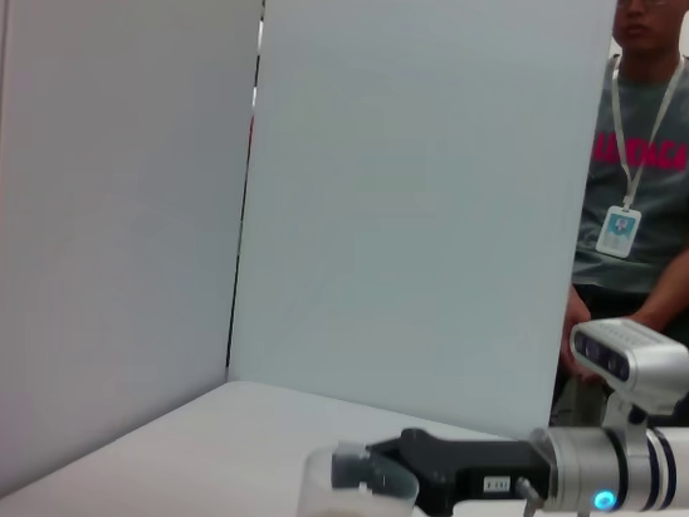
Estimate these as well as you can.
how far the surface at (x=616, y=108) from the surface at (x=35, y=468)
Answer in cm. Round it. Around 111cm.
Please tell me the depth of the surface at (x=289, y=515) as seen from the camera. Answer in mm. Around 630mm.
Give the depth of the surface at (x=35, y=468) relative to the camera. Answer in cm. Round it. Around 65cm.
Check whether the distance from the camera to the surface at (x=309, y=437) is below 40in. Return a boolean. True
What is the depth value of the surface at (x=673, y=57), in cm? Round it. Around 129cm.
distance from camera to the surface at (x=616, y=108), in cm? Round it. Around 135cm.
